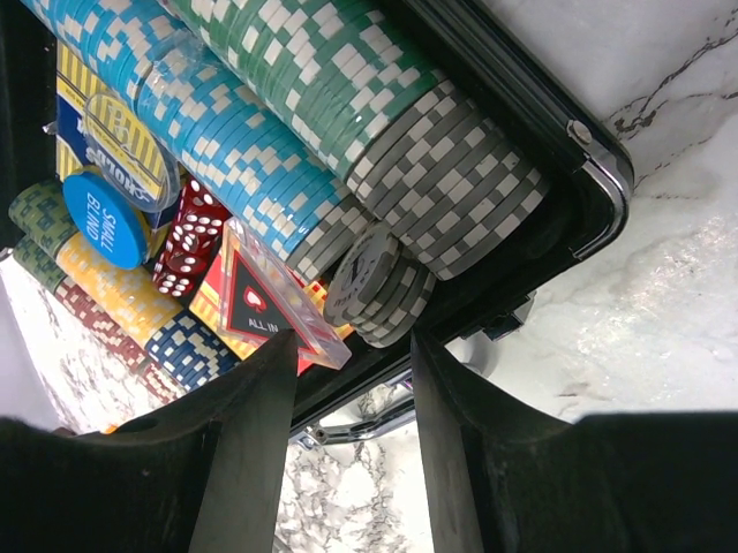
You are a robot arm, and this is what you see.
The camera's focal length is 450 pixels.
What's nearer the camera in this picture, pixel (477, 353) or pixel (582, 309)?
Pixel (582, 309).
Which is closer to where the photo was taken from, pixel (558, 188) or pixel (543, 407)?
Pixel (558, 188).
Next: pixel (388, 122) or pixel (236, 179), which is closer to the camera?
Pixel (388, 122).
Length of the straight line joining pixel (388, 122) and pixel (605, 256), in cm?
Approximately 8.4 centimetres.
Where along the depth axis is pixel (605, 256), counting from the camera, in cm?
Approximately 14.2 centimetres.
